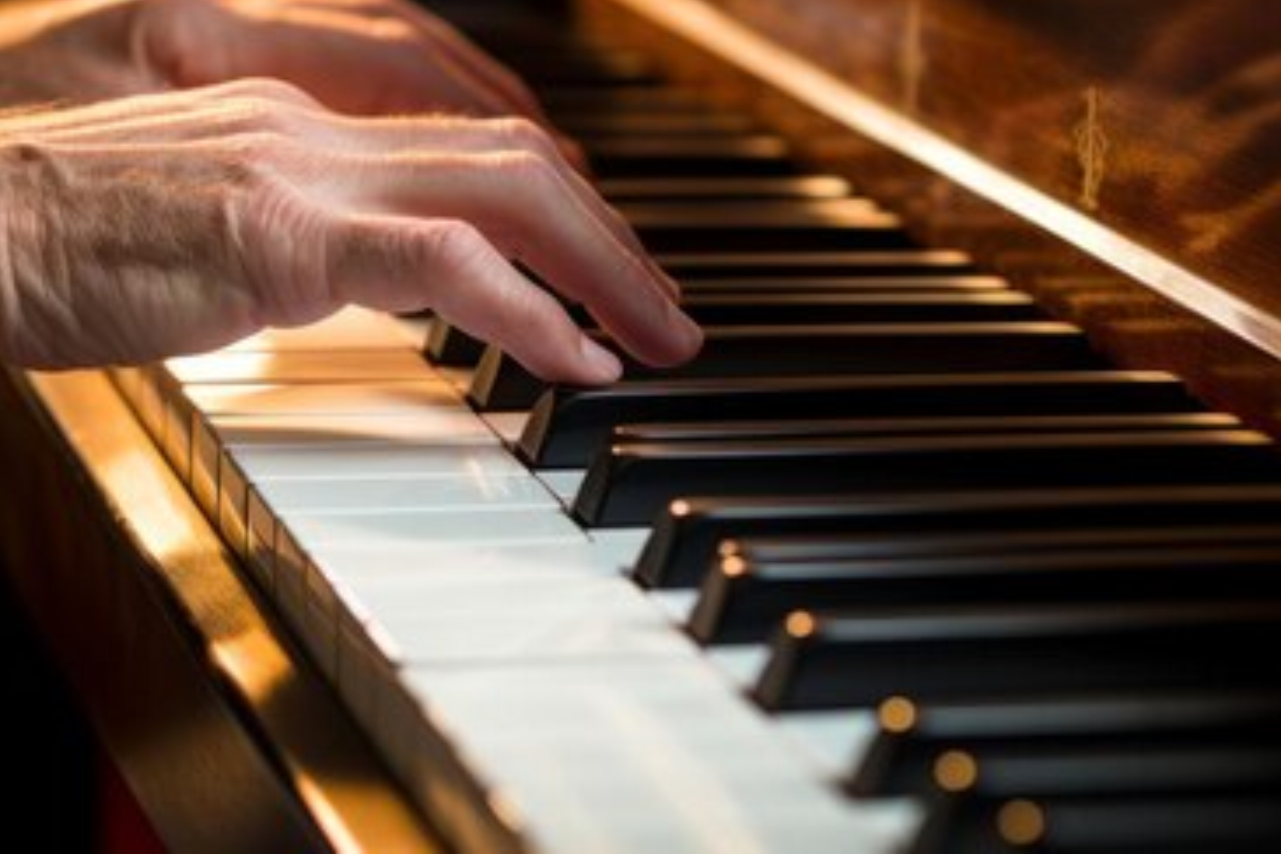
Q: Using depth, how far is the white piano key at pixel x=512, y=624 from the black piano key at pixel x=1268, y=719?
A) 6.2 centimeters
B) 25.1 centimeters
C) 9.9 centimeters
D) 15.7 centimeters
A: C) 9.9 centimeters
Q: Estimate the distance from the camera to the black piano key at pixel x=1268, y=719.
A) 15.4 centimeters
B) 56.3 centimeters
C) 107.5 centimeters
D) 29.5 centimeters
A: B) 56.3 centimeters
